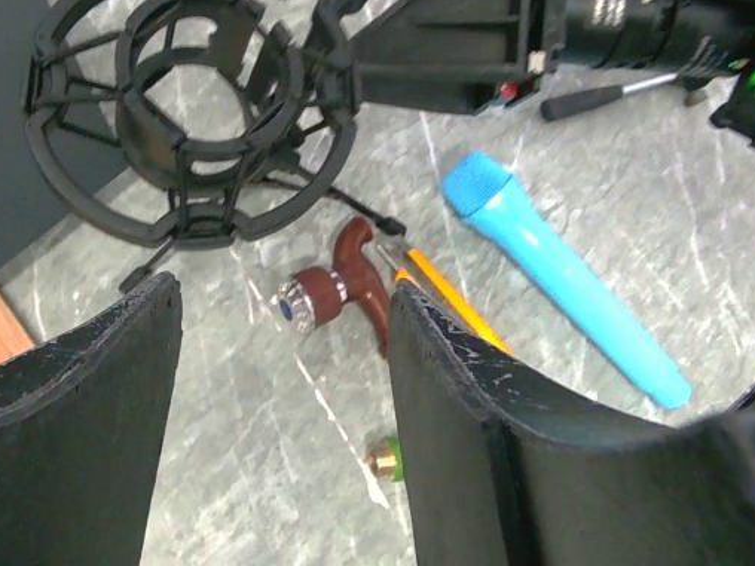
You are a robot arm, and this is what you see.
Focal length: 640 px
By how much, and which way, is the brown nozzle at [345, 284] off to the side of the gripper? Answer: right 2.8 centimeters
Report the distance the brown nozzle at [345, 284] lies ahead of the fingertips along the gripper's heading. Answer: 15.1 centimeters
